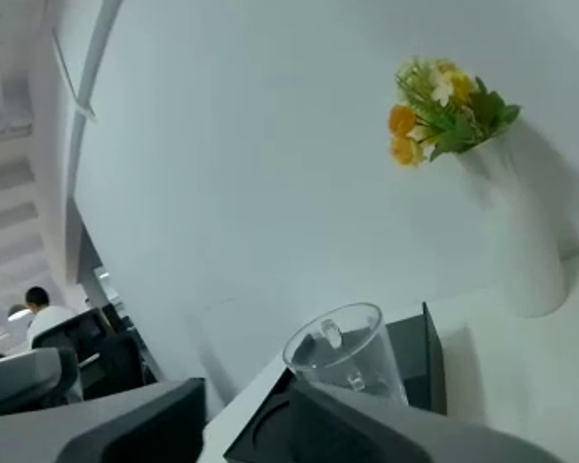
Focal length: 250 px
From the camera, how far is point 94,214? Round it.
Roughly 54 inches.
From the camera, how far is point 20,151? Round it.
Roughly 78 inches.
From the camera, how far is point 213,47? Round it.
Roughly 22 inches.
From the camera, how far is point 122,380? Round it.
Roughly 31 inches.
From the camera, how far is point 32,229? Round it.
Roughly 119 inches.
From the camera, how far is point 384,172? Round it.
Roughly 18 inches.
